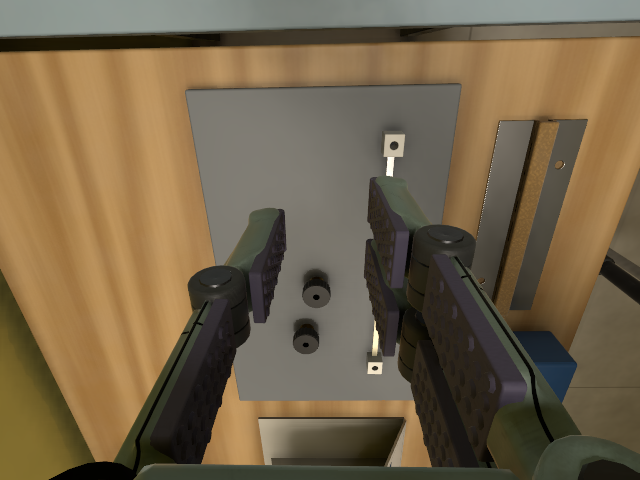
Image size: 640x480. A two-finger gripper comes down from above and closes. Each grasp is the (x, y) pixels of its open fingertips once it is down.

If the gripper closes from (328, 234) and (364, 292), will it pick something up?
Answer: No

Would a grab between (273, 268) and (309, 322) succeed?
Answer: No

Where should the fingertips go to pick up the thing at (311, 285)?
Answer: [[293, 284], [340, 286]]

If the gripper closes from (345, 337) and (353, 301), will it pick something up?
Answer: No

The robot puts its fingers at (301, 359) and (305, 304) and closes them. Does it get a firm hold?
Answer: Yes

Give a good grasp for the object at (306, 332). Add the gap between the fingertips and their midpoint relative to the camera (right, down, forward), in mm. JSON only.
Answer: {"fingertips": [[284, 330], [328, 333]], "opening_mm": 48, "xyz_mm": [-14, 100, 391]}

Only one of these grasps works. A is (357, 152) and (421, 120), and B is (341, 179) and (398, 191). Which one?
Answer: A

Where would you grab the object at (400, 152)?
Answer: [[367, 142], [416, 141]]

